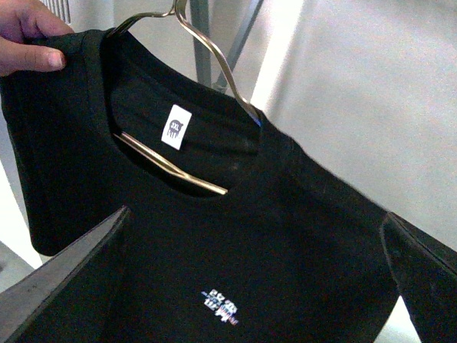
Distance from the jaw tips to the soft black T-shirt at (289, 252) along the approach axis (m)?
0.09 m
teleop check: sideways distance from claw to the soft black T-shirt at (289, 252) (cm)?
Right by 4 cm
